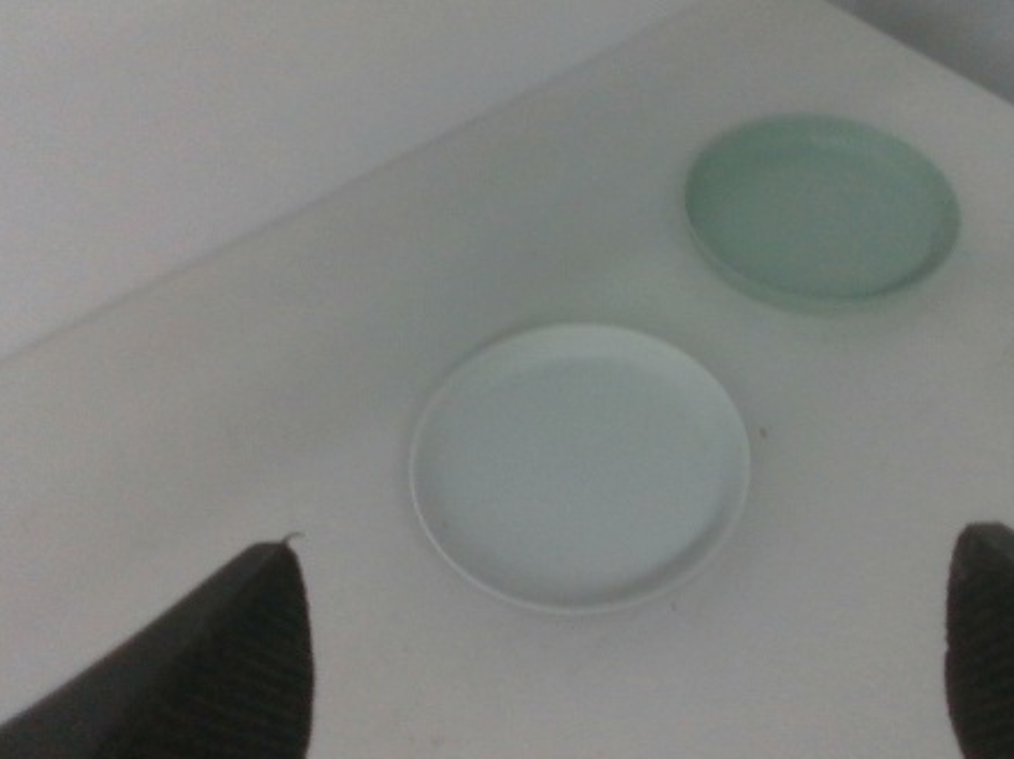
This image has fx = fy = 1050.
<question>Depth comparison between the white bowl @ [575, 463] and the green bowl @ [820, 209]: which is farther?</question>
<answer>The green bowl sits farther back.</answer>
